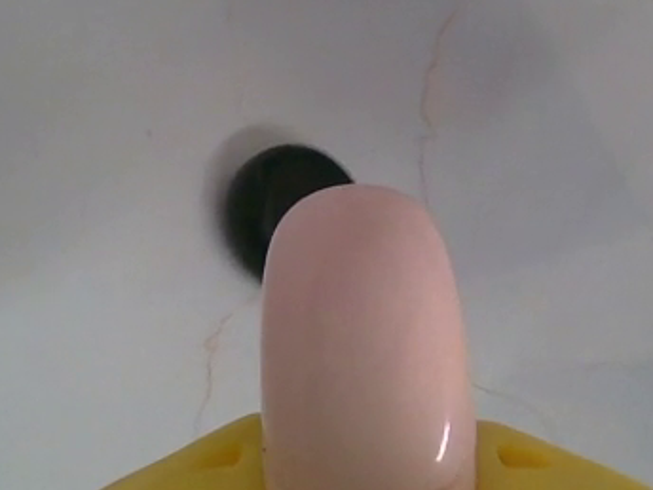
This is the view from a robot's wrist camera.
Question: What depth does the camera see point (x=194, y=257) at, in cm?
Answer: About 22.7 centimeters.

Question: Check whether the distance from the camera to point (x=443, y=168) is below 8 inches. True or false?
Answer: False.

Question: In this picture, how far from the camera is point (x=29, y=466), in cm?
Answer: About 18.7 centimeters.

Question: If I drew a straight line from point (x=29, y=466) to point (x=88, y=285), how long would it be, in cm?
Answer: About 4.7 centimeters.

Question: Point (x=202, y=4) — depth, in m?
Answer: About 0.252 meters.

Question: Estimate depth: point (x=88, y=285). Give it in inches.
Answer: About 8.1 inches.

